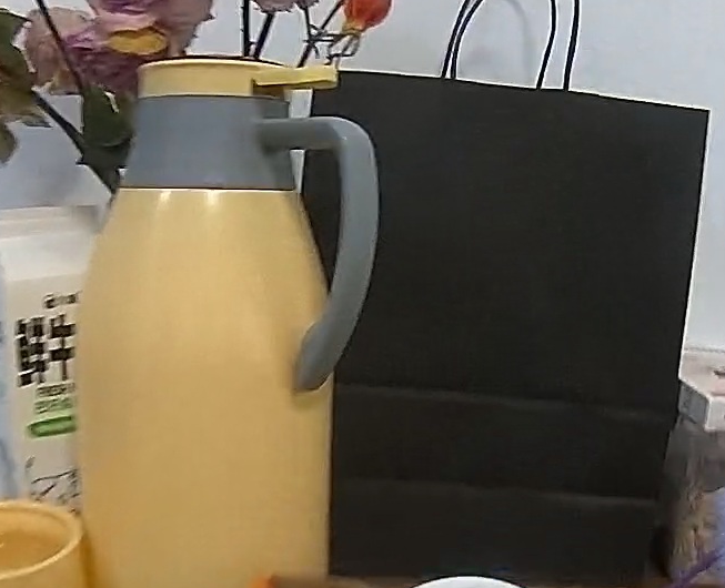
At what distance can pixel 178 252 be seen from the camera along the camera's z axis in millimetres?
380

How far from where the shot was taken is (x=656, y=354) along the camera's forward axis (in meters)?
0.509

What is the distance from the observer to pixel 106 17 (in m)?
0.405

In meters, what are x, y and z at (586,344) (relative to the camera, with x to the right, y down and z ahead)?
(0.142, 0.031, 0.515)

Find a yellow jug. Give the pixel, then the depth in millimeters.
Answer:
[208, 407], 381 millimeters

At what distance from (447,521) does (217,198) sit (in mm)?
274

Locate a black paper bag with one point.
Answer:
(509,327)

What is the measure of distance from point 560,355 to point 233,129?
25.7 cm

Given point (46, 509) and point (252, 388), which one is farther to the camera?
point (46, 509)

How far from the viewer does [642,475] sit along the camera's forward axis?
0.520m

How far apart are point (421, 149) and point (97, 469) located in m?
0.273

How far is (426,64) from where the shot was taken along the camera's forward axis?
1.993ft

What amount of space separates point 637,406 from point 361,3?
307mm

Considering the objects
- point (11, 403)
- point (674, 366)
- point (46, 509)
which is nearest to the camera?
point (46, 509)

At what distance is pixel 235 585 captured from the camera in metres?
0.391

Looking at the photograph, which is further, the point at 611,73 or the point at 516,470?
the point at 611,73

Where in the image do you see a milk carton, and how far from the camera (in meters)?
(37, 362), 0.464 meters

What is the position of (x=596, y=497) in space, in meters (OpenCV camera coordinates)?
(0.155, 0.134, 0.524)

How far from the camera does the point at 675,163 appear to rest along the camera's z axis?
1.610ft

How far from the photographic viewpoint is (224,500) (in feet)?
1.269
